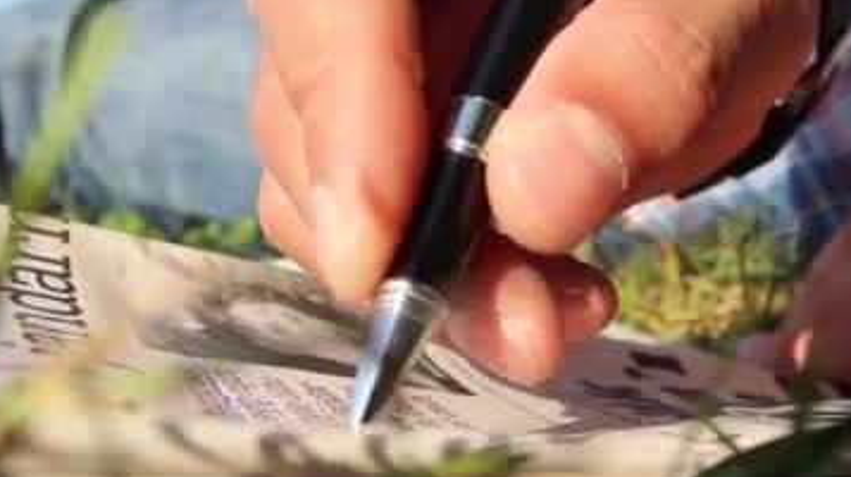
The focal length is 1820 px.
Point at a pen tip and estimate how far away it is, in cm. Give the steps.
Position in the image: (394, 344)
Edge pixels: (353, 428), (423, 287)
Size in the image = √((423 - 353)² + (428 - 287)²) = 157 px
Physical size ≈ 2.5 cm
Depth = focal length · physical size / size in the image = 1820 · 2.5 / 157 = 29.0 cm
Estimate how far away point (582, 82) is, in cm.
30.9
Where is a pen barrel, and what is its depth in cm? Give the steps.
Position in the image: (444, 222)
Edge pixels: (425, 285), (466, 156)
Size in the image = √((466 - 425)² + (285 - 156)²) = 135 px
Physical size ≈ 2.3 cm
Depth = focal length · physical size / size in the image = 1820 · 2.3 / 135 = 31.0 cm
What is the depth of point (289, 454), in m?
0.21
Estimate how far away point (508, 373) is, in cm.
32.2
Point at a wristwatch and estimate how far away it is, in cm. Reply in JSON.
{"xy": [825, 25], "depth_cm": 40.8}
